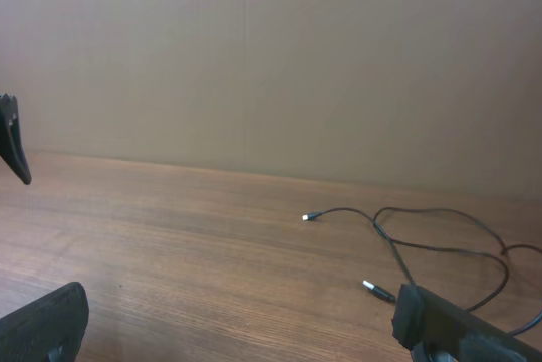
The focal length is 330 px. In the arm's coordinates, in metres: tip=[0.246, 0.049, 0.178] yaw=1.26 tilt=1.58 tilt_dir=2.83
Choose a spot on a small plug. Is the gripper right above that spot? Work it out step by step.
Small plug: pixel (315, 214)
Going straight down, the gripper lands: below the picture
Offset right in the picture ≈ 0.101 m
Offset up in the picture ≈ 0.368 m
Picture right, in the arm's axes = (cos(yaw), sin(yaw)) = (cos(1.26), sin(1.26)) = (0.306, 0.952)
Picture up, in the arm's axes = (-sin(yaw), cos(yaw)) = (-0.952, 0.306)
Move = offset right × picture right + offset up × picture up = 0.101 × (0.306, 0.952) + 0.368 × (-0.952, 0.306) = (-0.319, 0.209) m
Target = tip + move = (0.246, 0.049) + (-0.319, 0.209) = (-0.073, 0.258) m
Distance to move = √((-0.319)² + 0.209²) = 0.381 m
Lined up (within 0.02 m)? 0.381 ≥ 0.02, so no
